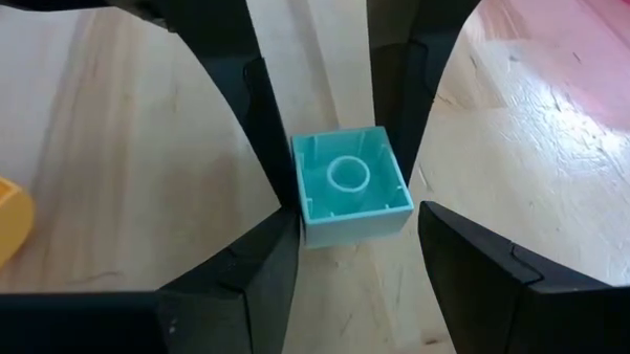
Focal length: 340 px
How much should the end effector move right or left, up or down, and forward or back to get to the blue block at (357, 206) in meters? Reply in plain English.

I can touch the blue block at (357, 206) with my fingertips by moving 0.003 metres to the left, 0.007 metres up and 0.003 metres back.

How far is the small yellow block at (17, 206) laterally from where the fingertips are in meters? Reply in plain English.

To be in line with the small yellow block at (17, 206), the fingertips should slide 0.109 metres to the left.

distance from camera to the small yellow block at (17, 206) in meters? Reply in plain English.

From the lens, the small yellow block at (17, 206) is about 0.106 metres away.

